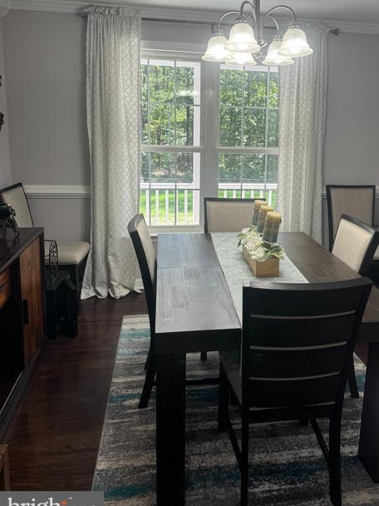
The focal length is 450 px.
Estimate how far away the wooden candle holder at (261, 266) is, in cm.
229.5
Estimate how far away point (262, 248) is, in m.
2.311
